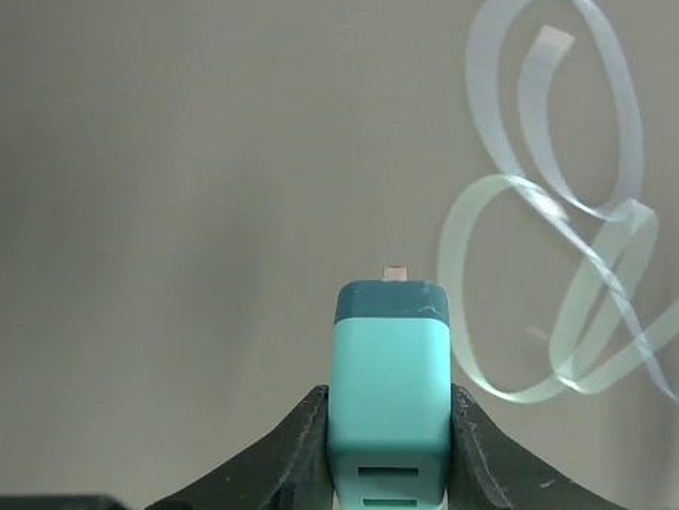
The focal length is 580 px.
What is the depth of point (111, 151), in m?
0.221
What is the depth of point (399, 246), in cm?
31.3
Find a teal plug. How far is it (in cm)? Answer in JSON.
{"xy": [389, 382], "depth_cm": 12.6}
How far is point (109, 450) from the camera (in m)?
0.227
